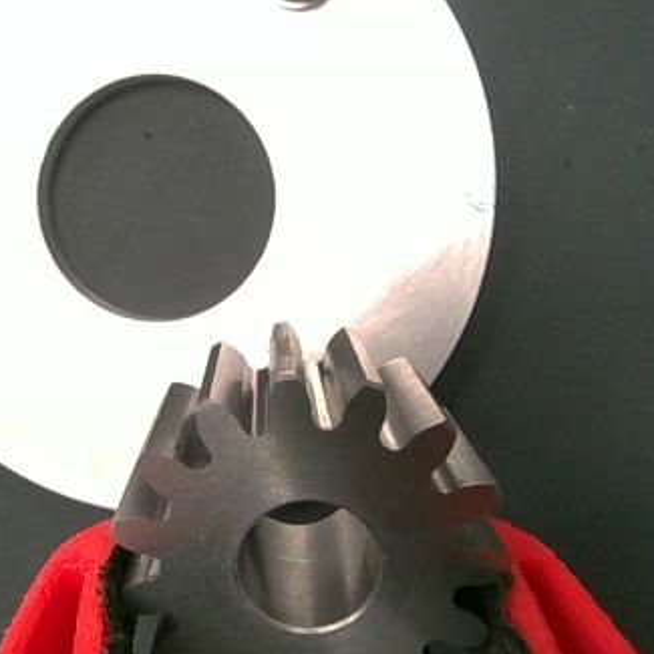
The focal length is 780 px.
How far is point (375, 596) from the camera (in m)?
0.079
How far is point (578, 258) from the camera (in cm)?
15.8
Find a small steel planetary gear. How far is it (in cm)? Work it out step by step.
Location: (282, 592)
Edges: (144, 457), (455, 590)
Span in pixels = √((455 - 144)² + (590 - 457)²) = 338 px
Actual span ≈ 3.4 cm
Depth = focal length · actual span / span in pixels = 780 · 3.4 / 338 = 7.8 cm
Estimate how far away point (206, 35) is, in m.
0.154
